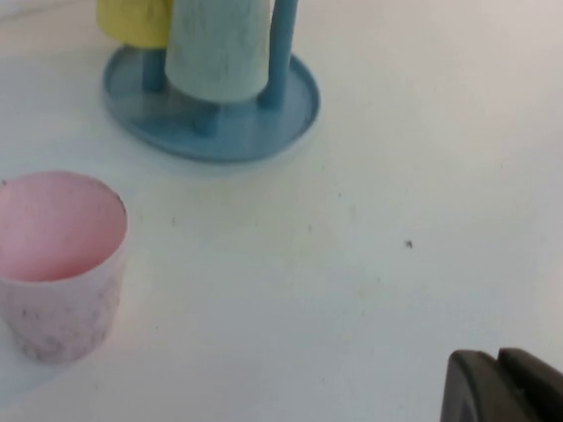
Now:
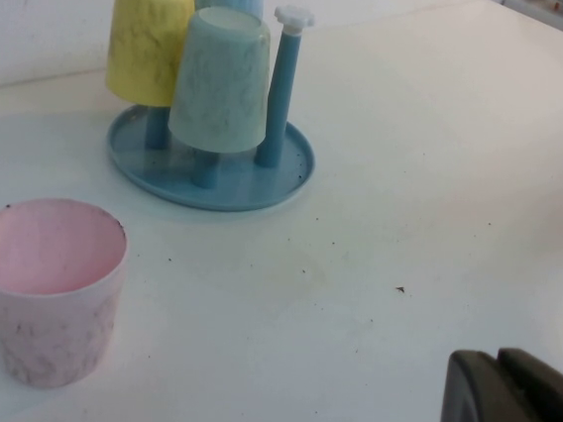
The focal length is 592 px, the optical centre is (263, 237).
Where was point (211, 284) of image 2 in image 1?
[217, 244]
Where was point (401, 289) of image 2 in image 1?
[409, 244]
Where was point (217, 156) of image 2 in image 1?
[218, 103]
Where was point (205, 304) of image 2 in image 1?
[211, 266]
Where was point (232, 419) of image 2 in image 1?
[242, 386]
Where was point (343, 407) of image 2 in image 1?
[351, 370]
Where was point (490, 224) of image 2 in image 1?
[503, 165]
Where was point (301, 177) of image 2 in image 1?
[307, 118]
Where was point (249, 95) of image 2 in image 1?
[250, 38]
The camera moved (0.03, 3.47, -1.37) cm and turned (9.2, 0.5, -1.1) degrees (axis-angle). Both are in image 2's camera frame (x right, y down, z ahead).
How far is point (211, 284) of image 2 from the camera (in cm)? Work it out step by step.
Same point in image 1: (217, 244)
Lens distortion: small
Corrected for the turn = (217, 244) rotated by (-9.2, -0.5, 1.1) degrees = (210, 339)
Parallax in y = 339 - 284 = 55 px
Pixels from centre = 339 - 237 = 102 px
Depth = (focal length · move down - pixels from centre · move ahead) / parallax = (592 · 3.47 - 102 · (-1.37)) / 55 = (2054.24 - (-139.74)) / 55 = 2193.98 / 55 = 39.9 cm
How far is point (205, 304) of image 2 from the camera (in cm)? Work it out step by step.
Same point in image 1: (211, 266)
Lens distortion: small
Corrected for the turn = (211, 266) rotated by (-9.2, -0.5, 1.1) degrees = (203, 362)
Parallax in y = 362 - 304 = 58 px
Pixels from centre = 362 - 237 = 125 px
Depth = (focal length · move down - pixels from centre · move ahead) / parallax = (592 · 3.47 - 125 · (-1.37)) / 58 = (2054.24 - (-171.25)) / 58 = 2225.49 / 58 = 38.4 cm
